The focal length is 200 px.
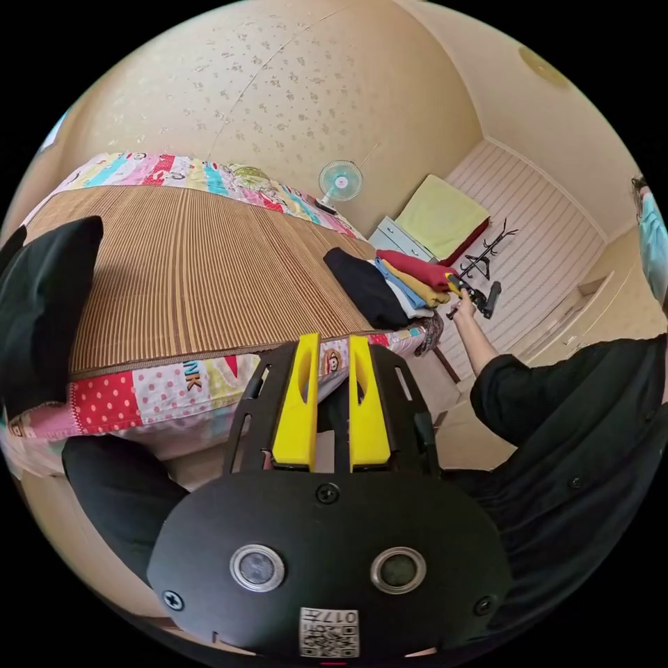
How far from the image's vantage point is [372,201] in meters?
2.412

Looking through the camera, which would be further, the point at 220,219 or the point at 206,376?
the point at 220,219

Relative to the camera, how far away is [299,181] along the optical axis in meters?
1.721

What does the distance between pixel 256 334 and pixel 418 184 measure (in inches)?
137.85

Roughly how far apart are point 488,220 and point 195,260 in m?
3.275

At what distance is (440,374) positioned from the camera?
3077 mm

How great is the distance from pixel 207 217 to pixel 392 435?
37.90 inches

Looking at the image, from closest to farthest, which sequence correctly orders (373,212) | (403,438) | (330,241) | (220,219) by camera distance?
(403,438) → (220,219) → (330,241) → (373,212)

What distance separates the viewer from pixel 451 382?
3.089m

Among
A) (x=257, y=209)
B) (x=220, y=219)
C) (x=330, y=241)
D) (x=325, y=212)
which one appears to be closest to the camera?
(x=220, y=219)

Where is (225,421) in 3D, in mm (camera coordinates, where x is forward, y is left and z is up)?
(391, 258, -183)

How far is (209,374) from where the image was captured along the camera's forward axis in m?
0.333

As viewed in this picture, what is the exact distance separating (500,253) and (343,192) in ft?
7.860

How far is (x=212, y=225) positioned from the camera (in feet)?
1.980

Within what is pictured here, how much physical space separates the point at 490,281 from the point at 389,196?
1.976 metres

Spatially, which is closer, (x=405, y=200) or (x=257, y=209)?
(x=257, y=209)

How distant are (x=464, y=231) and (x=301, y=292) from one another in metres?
2.766

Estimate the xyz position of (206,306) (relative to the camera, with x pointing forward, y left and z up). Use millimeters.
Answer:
(402, 310, 84)

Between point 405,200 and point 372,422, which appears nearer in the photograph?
point 372,422

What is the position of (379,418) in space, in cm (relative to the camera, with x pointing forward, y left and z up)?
(7.5, -1.7, -3.1)

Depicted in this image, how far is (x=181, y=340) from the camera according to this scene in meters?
0.320

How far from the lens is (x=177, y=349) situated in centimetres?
30.5

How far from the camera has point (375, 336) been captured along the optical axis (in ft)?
2.515
